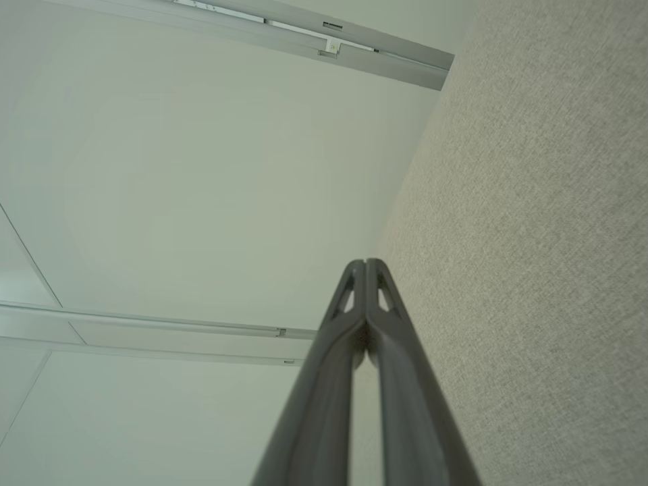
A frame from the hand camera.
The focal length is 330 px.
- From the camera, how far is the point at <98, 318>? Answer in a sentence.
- The camera is 1248 millimetres from the point at <98, 318>.
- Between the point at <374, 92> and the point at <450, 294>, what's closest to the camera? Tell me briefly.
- The point at <450, 294>, it seems.
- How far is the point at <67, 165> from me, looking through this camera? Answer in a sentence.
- The depth is 843 millimetres.
